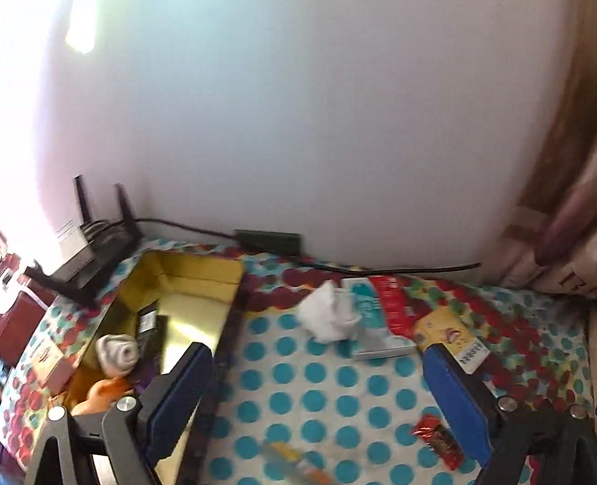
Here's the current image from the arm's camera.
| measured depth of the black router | 15.1 inches. |
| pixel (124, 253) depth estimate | 16.5 inches. |
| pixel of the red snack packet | (438, 440) |
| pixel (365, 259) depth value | 16.1 inches. |
